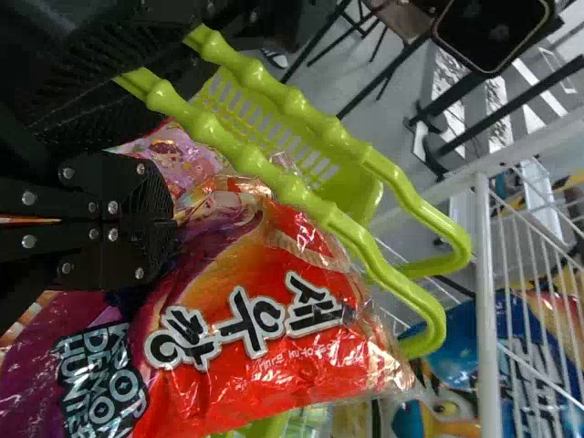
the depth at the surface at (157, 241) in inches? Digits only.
5.9

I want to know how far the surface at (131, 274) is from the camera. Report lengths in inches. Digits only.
5.3

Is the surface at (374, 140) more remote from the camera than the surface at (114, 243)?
yes

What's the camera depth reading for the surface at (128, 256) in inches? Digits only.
5.2

